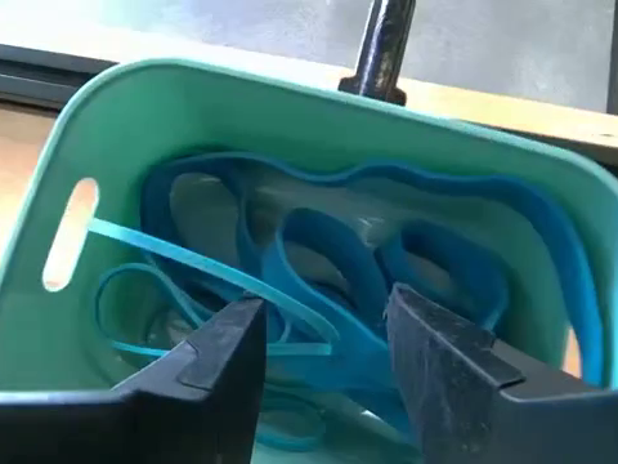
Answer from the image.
Going by the hand-eye camera, the hand must shift toward the teal basket at (162, 108) up.
Along where the gripper points, the separation between its tips and the teal basket at (162, 108) is 1.3 inches.
Lining my fingers up with the teal basket at (162, 108) takes a sideways move of 1.9 inches to the left.
